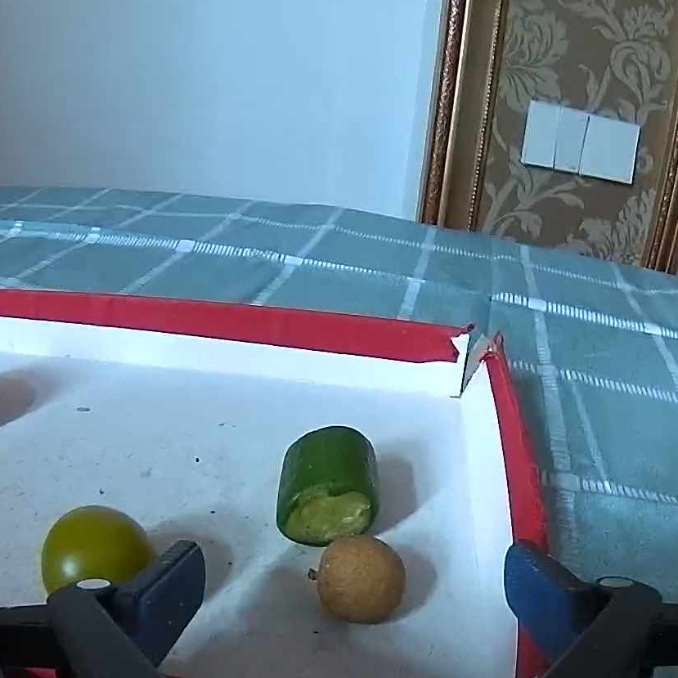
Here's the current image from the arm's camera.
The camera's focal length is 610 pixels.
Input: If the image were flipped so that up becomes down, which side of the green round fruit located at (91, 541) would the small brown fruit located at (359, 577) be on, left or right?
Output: right
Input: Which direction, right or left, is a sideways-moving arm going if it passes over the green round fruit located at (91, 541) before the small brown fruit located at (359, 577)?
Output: right
